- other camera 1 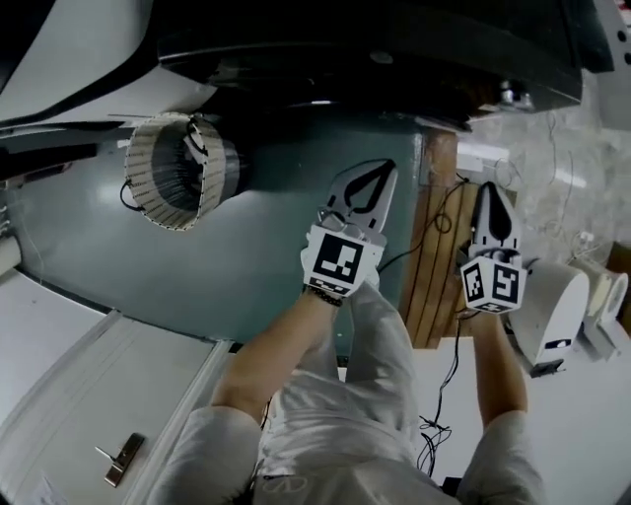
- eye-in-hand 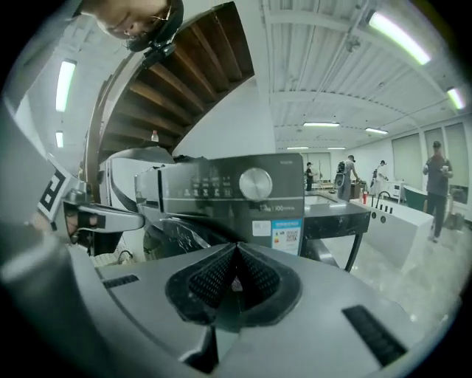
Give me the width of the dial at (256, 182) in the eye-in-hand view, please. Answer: Best guess: 0.066 m.
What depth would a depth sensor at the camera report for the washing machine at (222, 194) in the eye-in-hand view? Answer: 0.250 m or so.
